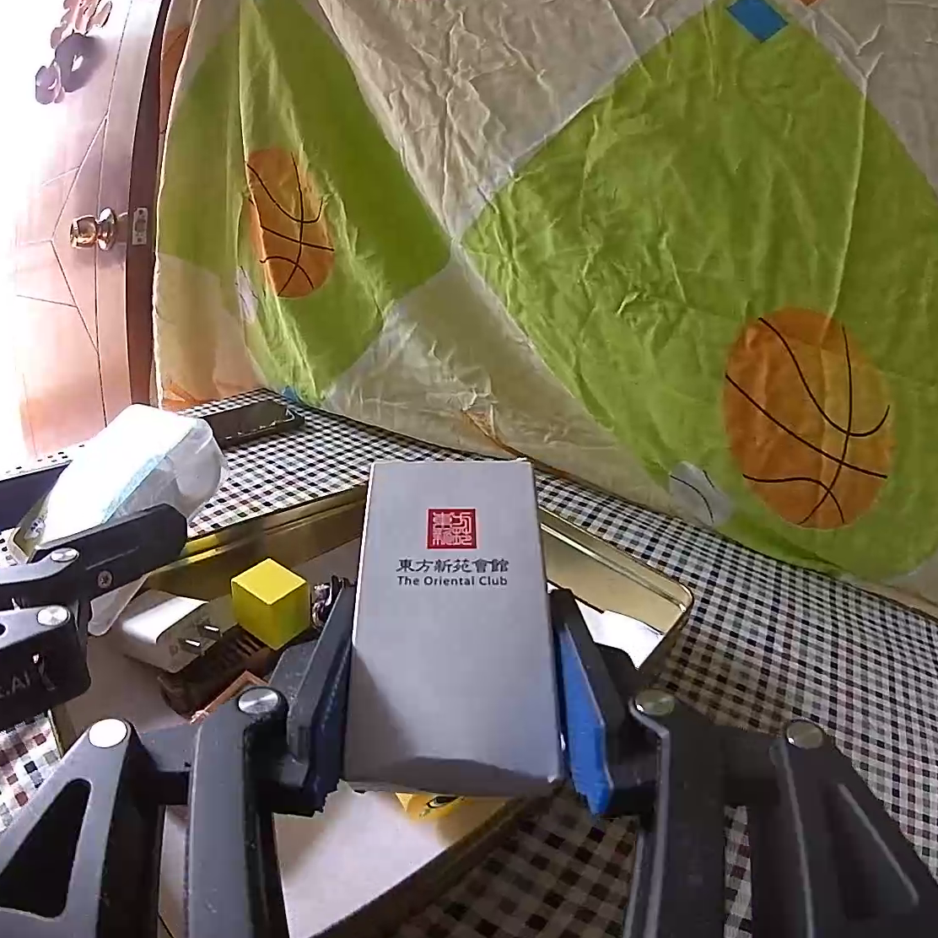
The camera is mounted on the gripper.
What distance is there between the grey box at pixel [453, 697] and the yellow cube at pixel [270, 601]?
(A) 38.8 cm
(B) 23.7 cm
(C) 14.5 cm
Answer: (C)
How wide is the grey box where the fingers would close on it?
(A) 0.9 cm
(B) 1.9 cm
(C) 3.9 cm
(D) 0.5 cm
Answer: (C)
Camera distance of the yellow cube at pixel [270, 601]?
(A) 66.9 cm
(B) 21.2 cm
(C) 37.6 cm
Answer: (B)
